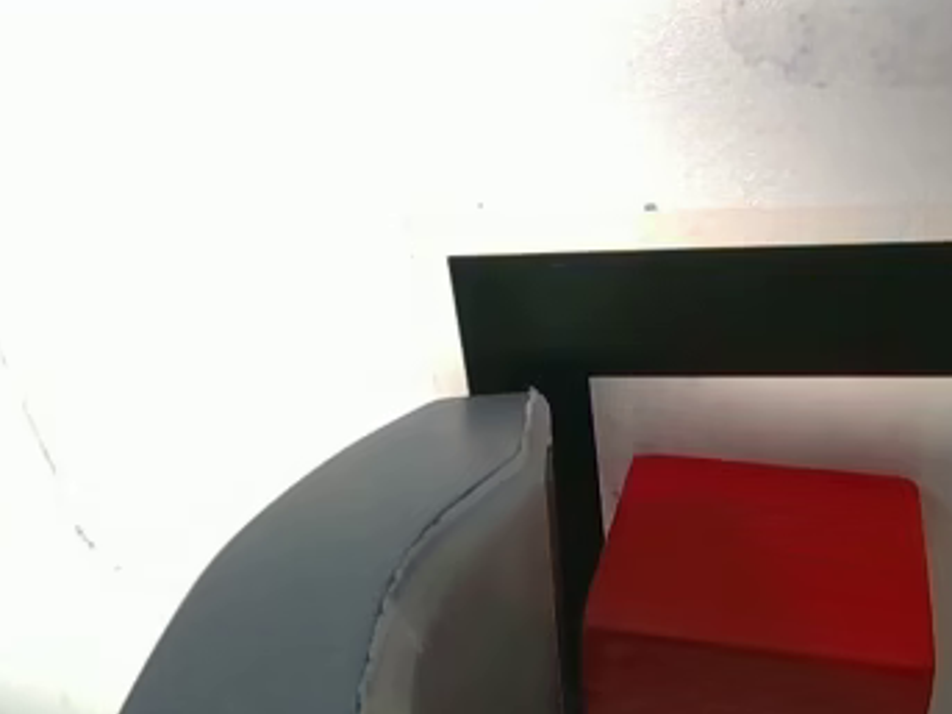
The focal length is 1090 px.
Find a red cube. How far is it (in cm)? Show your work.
Pixel: (756, 640)
Opposite edges: (584, 643), (931, 643)
Span in the image = 931 - 584 = 347 px
Real span ≈ 4.0 cm
Distance from the camera = focal length * real span / span in the image = 1090 * 4.0 / 347 = 12.6 cm
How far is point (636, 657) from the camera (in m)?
0.127
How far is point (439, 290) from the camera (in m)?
0.150
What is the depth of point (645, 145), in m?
0.133
